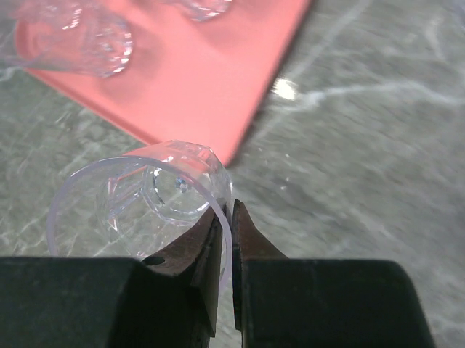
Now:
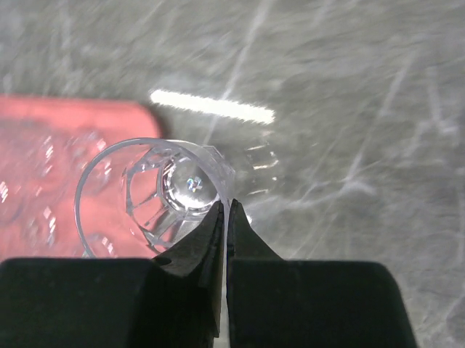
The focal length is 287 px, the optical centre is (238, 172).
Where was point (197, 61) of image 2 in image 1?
out of view
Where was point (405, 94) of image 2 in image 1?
out of view
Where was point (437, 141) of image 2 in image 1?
out of view
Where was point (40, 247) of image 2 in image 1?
[101, 72]
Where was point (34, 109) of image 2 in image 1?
out of view
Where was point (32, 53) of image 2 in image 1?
out of view
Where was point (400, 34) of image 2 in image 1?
out of view
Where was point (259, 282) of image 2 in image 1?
on the gripper
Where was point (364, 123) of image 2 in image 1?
out of view
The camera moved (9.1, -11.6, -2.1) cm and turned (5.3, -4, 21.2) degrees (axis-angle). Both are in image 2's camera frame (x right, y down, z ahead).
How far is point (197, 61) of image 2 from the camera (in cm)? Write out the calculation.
In image 1: out of view, so can't triangulate
Estimated depth: about 24.1 cm
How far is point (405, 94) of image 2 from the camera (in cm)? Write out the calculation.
In image 1: out of view, so can't triangulate
Estimated depth: about 19.2 cm
